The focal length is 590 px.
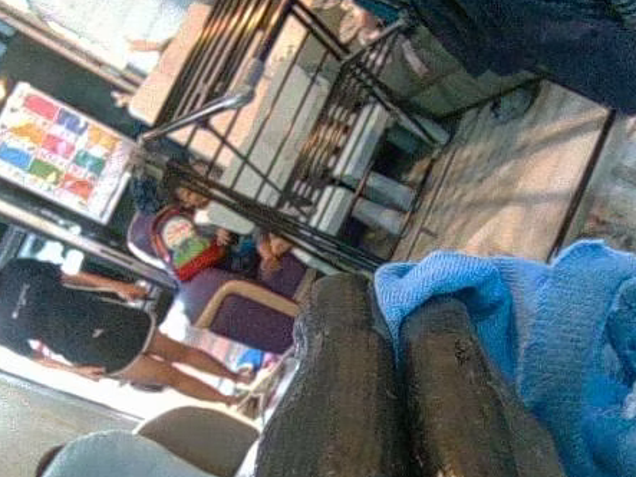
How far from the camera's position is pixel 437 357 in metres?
0.069

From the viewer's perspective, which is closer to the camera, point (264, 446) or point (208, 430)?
point (264, 446)

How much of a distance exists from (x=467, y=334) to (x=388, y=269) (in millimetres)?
21

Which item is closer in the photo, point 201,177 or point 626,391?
point 626,391

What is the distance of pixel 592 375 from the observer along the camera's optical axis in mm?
80

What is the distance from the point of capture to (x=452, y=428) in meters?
0.060

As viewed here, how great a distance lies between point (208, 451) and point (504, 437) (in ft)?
2.903

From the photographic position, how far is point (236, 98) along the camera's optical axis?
0.709 metres

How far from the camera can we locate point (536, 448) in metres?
0.060

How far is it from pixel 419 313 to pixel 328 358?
1.7 centimetres

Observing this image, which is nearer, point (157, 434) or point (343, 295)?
point (343, 295)

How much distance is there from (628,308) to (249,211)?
1.198 meters

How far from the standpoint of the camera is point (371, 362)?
0.068 meters

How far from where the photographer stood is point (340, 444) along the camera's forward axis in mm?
57

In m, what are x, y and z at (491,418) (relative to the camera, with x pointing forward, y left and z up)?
(0.061, -0.019, -0.019)

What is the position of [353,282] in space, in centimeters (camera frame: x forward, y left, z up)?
(8.7, -0.5, -0.7)

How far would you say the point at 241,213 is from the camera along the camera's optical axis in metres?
1.275

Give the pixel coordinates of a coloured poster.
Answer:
[61, 151]
